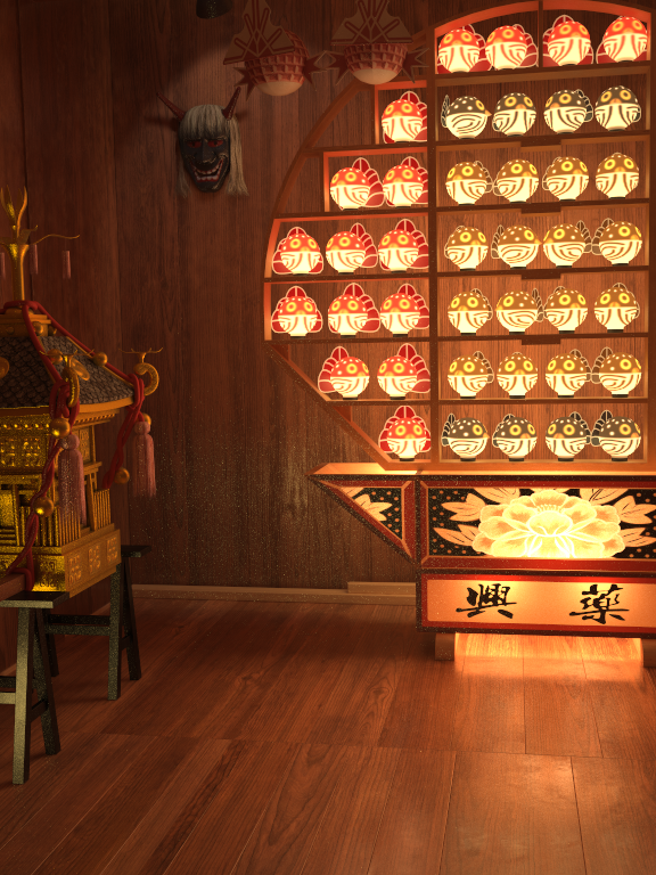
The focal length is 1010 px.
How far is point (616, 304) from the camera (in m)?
3.35
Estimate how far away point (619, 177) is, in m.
3.30
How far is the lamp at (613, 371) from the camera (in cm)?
343.4
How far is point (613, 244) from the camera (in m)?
3.32
